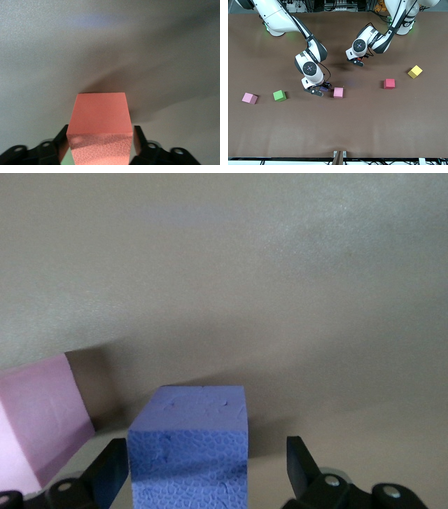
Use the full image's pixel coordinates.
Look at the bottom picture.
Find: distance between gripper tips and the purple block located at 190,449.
0.038 meters.

